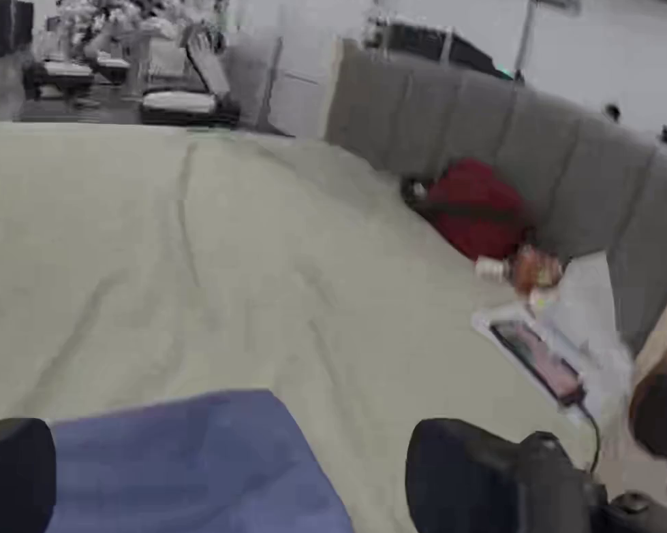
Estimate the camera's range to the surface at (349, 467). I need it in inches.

Roughly 11.1 in.

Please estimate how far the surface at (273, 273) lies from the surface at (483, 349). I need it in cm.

roughly 30.1 cm

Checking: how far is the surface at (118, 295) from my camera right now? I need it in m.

It's about 0.344 m away.

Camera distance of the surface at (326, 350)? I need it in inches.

15.7 in or so.

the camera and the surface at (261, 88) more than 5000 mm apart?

No.

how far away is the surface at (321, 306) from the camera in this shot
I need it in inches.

It's roughly 18.3 in from the lens.

